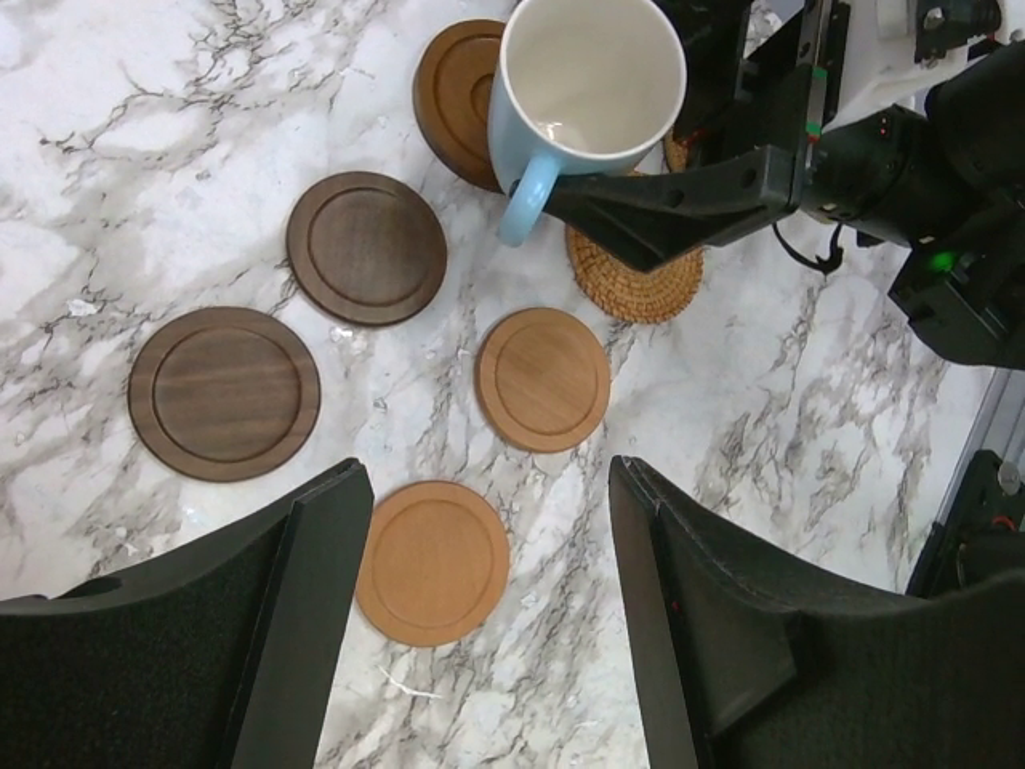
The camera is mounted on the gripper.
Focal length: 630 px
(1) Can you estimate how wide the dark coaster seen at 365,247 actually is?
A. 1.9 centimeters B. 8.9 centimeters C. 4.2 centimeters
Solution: B
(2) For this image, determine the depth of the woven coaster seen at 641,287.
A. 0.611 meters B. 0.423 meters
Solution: B
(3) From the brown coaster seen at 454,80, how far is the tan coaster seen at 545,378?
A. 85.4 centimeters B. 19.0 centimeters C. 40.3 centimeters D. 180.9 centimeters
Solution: B
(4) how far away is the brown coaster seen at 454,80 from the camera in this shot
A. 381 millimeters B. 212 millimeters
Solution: A
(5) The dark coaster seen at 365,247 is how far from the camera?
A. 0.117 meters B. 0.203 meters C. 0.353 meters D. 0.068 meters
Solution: C
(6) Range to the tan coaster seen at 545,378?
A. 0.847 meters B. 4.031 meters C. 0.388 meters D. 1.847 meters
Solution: C
